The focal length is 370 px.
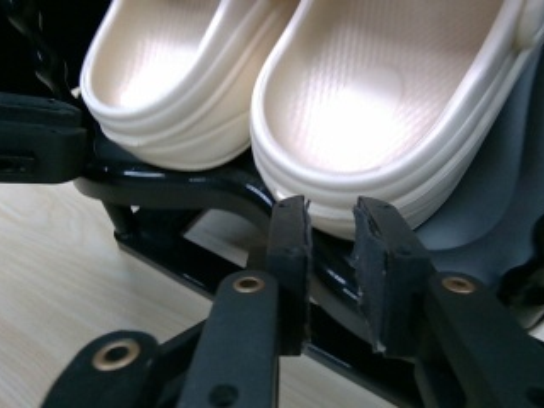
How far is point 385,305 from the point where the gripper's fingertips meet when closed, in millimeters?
38

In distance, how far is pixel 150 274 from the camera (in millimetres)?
284

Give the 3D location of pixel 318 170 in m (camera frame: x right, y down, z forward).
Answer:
(0.017, -0.012, 0.134)

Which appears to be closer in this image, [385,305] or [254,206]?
[385,305]

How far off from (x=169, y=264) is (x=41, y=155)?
13.8cm

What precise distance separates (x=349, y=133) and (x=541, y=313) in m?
0.093

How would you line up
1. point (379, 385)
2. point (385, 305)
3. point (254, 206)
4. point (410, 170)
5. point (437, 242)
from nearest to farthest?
1. point (385, 305)
2. point (410, 170)
3. point (437, 242)
4. point (254, 206)
5. point (379, 385)

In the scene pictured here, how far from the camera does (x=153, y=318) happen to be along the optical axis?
0.843ft

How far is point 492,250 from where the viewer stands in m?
0.139

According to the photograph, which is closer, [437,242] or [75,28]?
[437,242]

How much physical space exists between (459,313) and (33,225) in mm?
359

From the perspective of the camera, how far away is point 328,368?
22.1cm

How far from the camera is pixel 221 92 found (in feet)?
0.532

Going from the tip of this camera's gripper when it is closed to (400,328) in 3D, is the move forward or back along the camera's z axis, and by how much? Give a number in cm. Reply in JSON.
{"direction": "back", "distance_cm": 3.4}

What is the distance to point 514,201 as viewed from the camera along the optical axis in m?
0.148

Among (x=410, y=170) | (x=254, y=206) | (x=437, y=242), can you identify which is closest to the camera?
(x=410, y=170)

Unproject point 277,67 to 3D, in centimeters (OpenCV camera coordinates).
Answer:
(0.3, -5.4, 14.5)

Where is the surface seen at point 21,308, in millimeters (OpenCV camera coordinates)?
(-176, 74, 272)

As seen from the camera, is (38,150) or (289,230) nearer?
(289,230)

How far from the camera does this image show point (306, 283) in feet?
0.258

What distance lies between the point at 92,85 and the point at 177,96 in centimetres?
5.3

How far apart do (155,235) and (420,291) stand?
9.93 inches

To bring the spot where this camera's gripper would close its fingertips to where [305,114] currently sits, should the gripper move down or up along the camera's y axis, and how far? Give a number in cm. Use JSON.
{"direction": "up", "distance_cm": 4.2}

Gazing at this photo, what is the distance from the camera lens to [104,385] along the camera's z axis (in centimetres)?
5.4

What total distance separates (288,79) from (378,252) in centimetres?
9.2

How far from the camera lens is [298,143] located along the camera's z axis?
14.4 centimetres

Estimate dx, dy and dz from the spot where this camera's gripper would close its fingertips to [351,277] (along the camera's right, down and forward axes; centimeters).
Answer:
(1.4, 2.2, 2.9)
